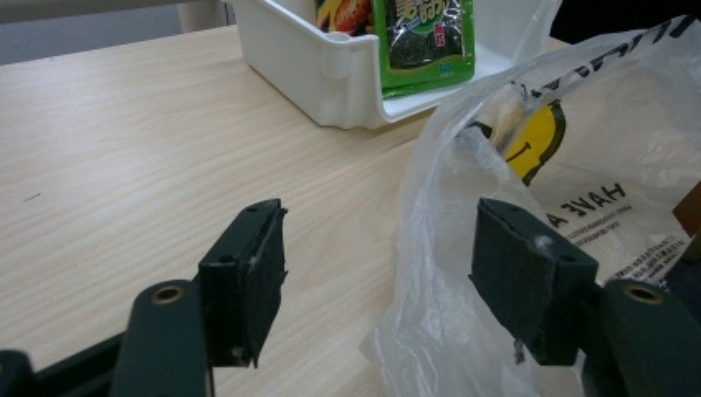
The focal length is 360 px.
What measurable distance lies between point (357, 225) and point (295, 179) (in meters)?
0.059

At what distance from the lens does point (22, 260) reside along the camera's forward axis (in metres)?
0.187

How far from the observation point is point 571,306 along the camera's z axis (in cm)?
7.1

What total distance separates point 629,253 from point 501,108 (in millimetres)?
134

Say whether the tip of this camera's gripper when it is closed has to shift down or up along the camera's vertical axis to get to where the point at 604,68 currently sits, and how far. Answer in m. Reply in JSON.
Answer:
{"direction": "up", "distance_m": 0.078}

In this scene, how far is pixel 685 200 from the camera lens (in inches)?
9.18

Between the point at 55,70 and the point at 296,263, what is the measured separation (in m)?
0.313

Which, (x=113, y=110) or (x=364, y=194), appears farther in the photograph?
(x=113, y=110)

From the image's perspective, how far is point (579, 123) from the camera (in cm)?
23.5

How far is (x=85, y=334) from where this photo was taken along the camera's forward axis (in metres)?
0.163

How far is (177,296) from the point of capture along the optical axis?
0.207 ft

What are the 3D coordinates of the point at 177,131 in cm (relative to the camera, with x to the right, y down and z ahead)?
(-13.5, -5.3, 27.8)

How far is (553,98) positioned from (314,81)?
0.158 m

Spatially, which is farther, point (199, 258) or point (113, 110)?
point (113, 110)

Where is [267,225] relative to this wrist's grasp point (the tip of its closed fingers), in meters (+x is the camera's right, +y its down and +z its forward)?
(-0.029, -0.001, -0.032)

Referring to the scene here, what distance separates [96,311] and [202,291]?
148mm

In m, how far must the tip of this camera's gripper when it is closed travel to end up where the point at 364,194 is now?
0.134

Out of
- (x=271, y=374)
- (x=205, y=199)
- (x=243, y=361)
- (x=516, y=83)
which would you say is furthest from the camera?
(x=205, y=199)

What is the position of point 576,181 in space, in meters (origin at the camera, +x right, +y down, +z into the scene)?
(0.162, -0.013, 0.256)

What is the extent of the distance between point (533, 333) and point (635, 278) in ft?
0.624

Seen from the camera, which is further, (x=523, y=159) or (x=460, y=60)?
(x=460, y=60)

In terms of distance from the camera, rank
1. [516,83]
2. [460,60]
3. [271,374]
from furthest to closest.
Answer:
[460,60] → [516,83] → [271,374]

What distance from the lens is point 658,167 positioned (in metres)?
0.238

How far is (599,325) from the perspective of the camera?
0.064 m

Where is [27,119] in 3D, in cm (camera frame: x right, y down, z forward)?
(-24.6, -6.0, 27.1)

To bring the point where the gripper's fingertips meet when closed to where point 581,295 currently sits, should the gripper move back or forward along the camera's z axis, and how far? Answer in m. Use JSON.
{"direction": "back", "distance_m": 0.043}

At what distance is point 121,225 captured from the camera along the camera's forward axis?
8.24 inches
